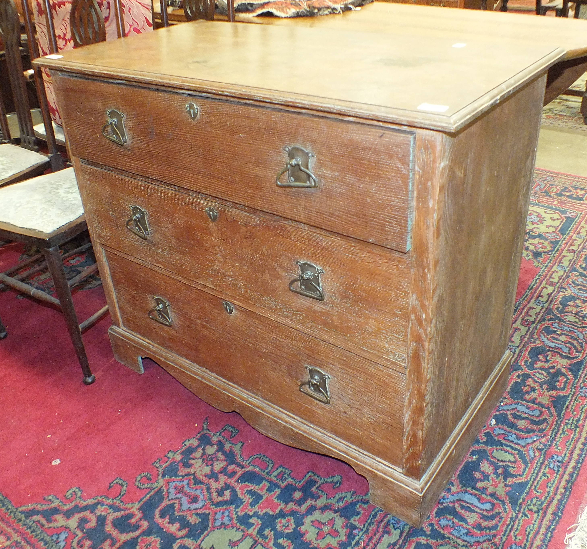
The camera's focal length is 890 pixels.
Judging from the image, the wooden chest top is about three feet long.
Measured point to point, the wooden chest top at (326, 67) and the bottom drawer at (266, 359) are two feet apart.
